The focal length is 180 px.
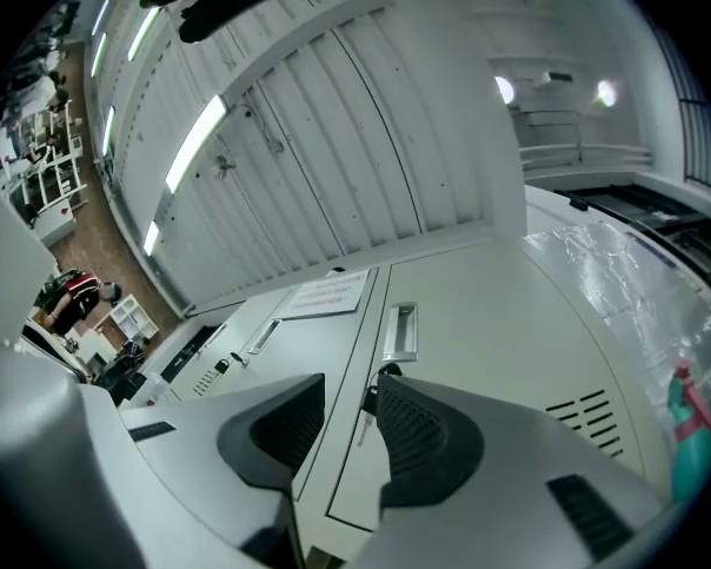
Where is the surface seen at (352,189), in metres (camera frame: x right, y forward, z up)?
(-0.021, 1.348, 0.771)

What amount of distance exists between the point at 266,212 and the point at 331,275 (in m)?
1.525

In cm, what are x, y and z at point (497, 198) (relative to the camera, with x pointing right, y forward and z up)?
(89.6, 90.3, 54.4)

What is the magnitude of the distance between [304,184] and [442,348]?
1.623 m

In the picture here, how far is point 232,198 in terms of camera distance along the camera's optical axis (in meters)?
1.616

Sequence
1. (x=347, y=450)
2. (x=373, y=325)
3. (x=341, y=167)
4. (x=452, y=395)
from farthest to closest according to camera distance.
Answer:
1. (x=341, y=167)
2. (x=373, y=325)
3. (x=347, y=450)
4. (x=452, y=395)

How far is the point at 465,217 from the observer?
1239 mm

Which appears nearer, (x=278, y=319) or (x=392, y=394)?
(x=392, y=394)

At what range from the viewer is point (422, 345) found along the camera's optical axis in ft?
0.662

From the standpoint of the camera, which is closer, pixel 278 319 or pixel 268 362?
pixel 268 362

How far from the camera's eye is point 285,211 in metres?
1.582

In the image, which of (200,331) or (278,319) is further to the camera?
(200,331)

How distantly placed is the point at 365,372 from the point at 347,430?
0.227 ft

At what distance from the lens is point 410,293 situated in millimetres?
294

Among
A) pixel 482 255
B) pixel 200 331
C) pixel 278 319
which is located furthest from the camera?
pixel 200 331

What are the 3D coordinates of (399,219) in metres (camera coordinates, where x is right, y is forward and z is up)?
(0.362, 1.398, 0.529)

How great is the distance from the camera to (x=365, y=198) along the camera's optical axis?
1.368 m

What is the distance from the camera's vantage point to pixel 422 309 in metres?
0.253

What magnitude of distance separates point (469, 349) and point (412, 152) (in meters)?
1.402

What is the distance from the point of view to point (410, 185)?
4.026 ft

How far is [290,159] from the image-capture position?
129.2cm

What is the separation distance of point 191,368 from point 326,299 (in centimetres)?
46.1

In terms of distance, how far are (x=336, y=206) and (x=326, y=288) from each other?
1.227 m
